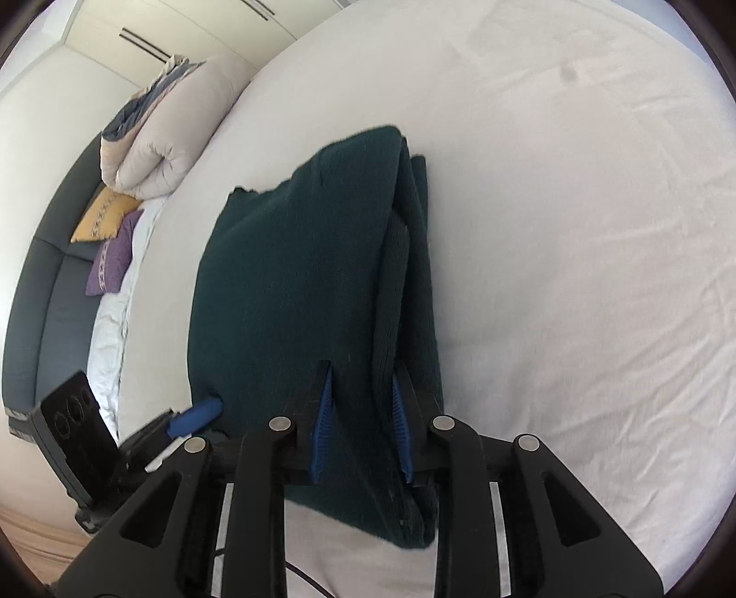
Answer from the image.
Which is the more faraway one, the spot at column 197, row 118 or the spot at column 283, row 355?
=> The spot at column 197, row 118.
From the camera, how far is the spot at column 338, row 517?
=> 141 mm.
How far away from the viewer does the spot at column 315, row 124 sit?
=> 349 mm.
